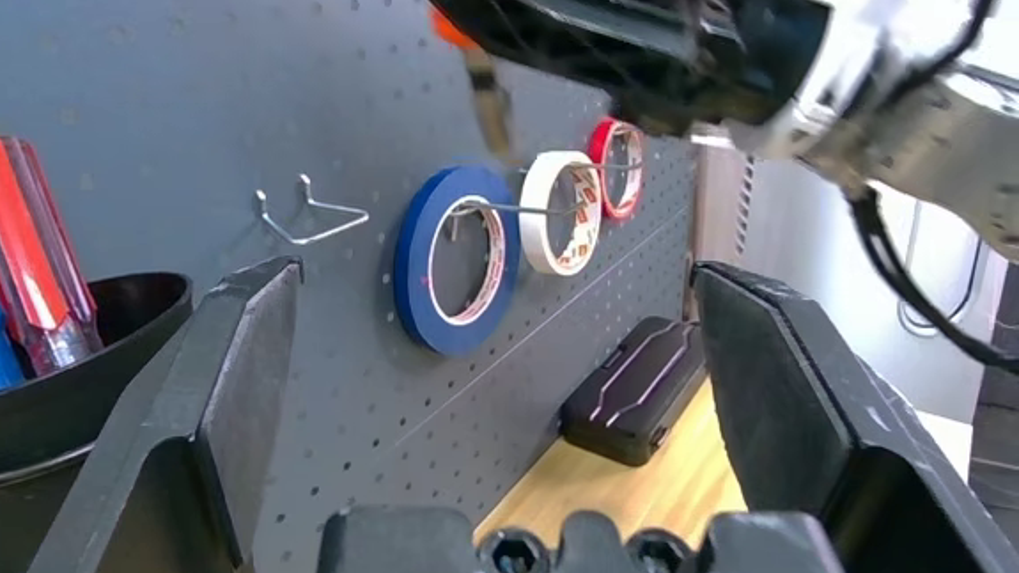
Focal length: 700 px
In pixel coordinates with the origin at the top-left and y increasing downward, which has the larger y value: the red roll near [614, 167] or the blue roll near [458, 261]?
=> the blue roll
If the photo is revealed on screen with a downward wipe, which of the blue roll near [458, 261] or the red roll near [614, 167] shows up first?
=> the red roll
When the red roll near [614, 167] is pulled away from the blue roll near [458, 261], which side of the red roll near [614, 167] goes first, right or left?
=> right
